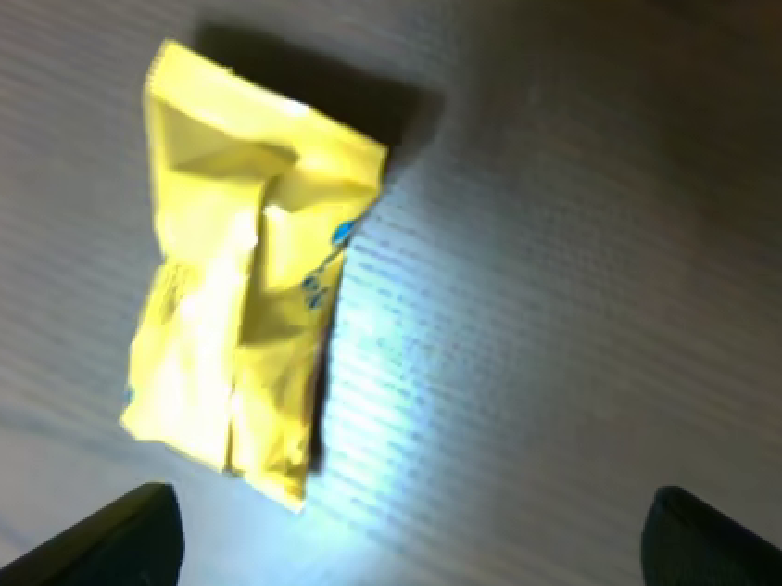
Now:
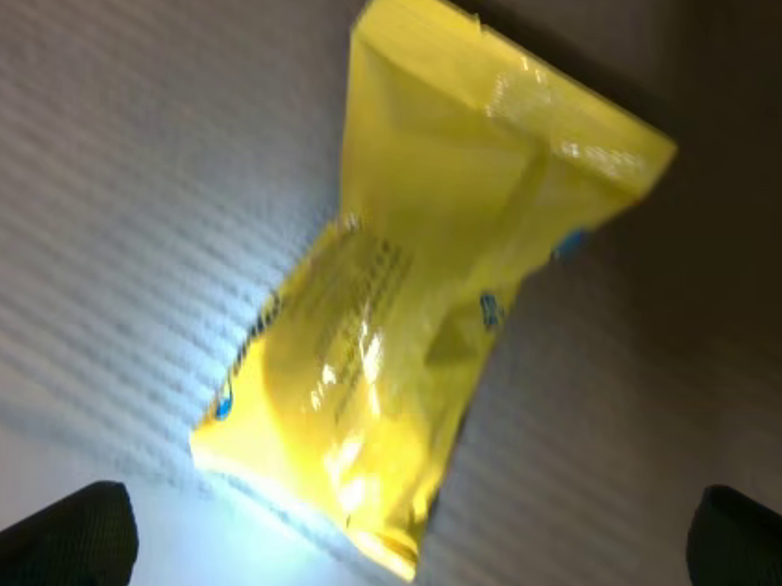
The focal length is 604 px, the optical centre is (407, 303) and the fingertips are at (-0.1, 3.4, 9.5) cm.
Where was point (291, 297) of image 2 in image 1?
[150, 304]
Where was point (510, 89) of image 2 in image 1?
[258, 117]
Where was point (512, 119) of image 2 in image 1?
[266, 140]
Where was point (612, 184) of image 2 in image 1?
[352, 180]
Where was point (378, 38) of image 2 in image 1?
[162, 93]
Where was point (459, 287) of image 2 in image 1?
[253, 284]
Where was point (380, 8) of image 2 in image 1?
[162, 69]
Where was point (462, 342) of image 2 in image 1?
[285, 321]
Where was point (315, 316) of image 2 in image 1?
[163, 318]
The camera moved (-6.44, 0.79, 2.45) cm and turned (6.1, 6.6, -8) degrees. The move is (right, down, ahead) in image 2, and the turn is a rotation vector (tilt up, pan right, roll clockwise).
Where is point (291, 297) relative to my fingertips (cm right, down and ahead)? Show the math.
In image 1: (150, 304)
Lens distortion: small
Without the rotation = (150, 304) rotated by (-6.1, -6.6, 8) degrees = (60, 327)
Disparity in x = 60 - 291 = -231 px
Pixels from centre = 60 - 407 = -347 px
Depth = (focal length * move right - pixels from centre * move ahead) / disparity = (604 * (-6.44) - (-347) * 2.45) / (-231) = (-3889.76 - (-850.15)) / (-231) = -3039.61 / (-231) = 13.2 cm
Right of the camera = (x - centre x) * depth / focal length = (291 - 407) * 13.2 / 604 = -2.5 cm
Down from the camera = (y - centre y) * depth / focal length = (297 - 303) * 13.2 / 604 = -0.1 cm
Offset = (right, down, depth) - fingertips = (-2.5, -0.1, 13.2) - (-0.1, 3.4, 9.5) = (-2.4, -3.5, 3.7) cm
Between the fingers? no
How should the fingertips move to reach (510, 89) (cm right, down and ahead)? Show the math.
In image 1: (258, 117)
Lens distortion: small
Without the rotation = (258, 117) rotated by (-6.1, -6.6, 8) degrees = (211, 157)
Disparity in x = 211 - 510 = -299 px
Pixels from centre = 211 - 407 = -196 px
Depth = (focal length * move right - pixels from centre * move ahead) / disparity = (604 * (-6.44) - (-196) * 2.45) / (-299) = (-3889.76 - (-480.2)) / (-299) = -3409.56 / (-299) = 11.4 cm
Right of the camera = (x - centre x) * depth / focal length = (510 - 407) * 11.4 / 604 = 1.9 cm
Down from the camera = (y - centre y) * depth / focal length = (89 - 303) * 11.4 / 604 = -4.0 cm
Offset = (right, down, depth) - fingertips = (1.9, -4.0, 11.4) - (-0.1, 3.4, 9.5) = (2.0, -7.4, 1.9) cm
Between the fingers? no
